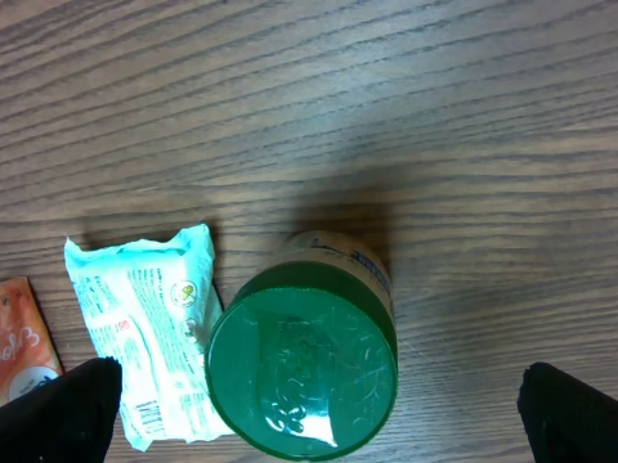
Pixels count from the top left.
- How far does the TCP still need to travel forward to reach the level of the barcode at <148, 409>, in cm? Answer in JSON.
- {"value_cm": 9.2}
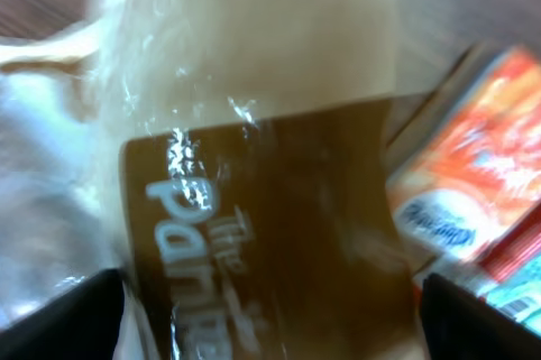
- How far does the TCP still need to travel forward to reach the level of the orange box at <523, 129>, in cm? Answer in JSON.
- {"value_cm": 5.1}
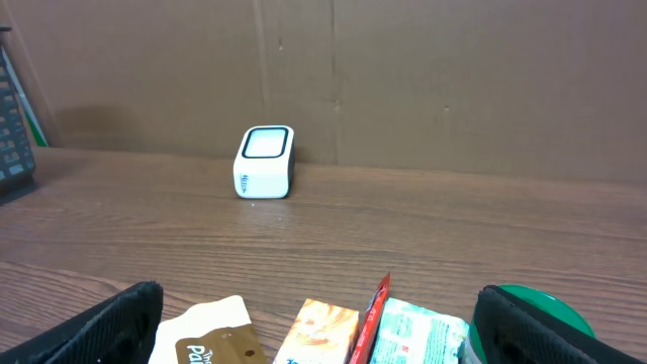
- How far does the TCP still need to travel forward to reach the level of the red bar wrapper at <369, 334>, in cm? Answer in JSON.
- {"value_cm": 11.8}
